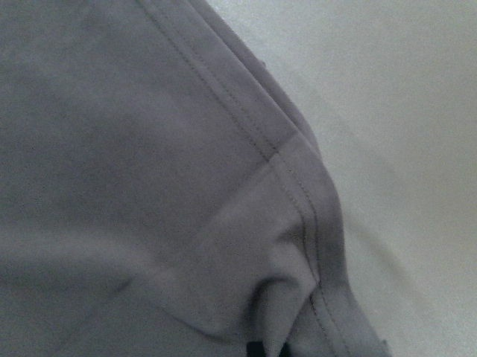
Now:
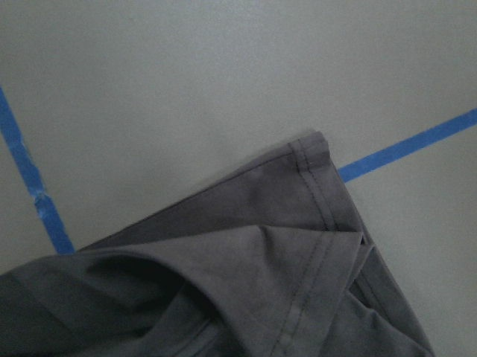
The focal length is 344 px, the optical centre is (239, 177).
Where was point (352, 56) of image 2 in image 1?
out of view
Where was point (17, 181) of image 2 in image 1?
out of view
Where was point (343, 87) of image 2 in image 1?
out of view
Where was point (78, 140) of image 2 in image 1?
out of view
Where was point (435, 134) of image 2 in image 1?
out of view
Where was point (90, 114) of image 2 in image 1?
out of view
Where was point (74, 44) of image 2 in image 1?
out of view
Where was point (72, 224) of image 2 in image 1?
out of view
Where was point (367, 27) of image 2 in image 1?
out of view
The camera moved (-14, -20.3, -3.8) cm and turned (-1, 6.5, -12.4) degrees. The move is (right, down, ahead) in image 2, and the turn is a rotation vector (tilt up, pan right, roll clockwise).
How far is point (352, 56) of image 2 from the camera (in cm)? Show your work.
Same point in image 1: out of view, so can't triangulate
Depth ≈ 21.9 cm
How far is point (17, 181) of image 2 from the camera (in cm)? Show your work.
Same point in image 1: out of view, so can't triangulate
Depth ≈ 19.9 cm
